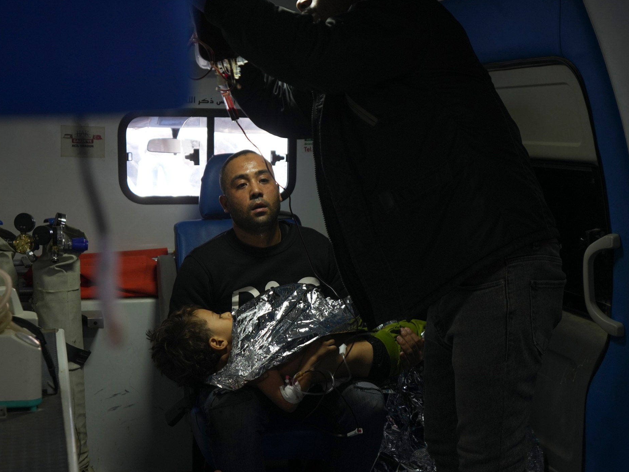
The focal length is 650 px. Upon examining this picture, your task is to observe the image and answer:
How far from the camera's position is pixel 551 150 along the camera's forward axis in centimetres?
241

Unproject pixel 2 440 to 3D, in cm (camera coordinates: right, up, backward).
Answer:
(-64, -42, -133)

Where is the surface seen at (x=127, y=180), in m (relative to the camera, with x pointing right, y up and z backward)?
(-1.01, 0.30, -3.48)

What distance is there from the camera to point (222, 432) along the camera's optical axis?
2240mm

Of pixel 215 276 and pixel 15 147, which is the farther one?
pixel 15 147

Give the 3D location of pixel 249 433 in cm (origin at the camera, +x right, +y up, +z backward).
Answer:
(-22, -68, -223)

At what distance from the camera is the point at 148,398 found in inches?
122

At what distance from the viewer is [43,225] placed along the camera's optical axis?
2.79 meters

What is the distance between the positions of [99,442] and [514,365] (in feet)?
7.84

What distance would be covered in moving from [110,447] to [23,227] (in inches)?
50.7

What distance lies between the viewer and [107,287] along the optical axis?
43.4 inches

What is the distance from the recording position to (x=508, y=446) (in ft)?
4.41

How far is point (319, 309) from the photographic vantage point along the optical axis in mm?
2493

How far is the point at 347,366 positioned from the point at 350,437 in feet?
0.85

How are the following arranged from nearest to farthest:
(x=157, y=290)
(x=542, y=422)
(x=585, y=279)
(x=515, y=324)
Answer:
(x=515, y=324) < (x=585, y=279) < (x=542, y=422) < (x=157, y=290)

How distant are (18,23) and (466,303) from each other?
3.37 feet

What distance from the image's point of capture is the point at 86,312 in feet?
9.72

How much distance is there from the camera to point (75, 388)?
8.81 feet

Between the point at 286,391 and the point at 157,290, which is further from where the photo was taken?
the point at 157,290

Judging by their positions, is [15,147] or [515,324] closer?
[515,324]

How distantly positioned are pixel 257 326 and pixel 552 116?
1.34 metres

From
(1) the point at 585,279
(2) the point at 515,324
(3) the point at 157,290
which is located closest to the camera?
(2) the point at 515,324

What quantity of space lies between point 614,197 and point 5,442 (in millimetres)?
1833
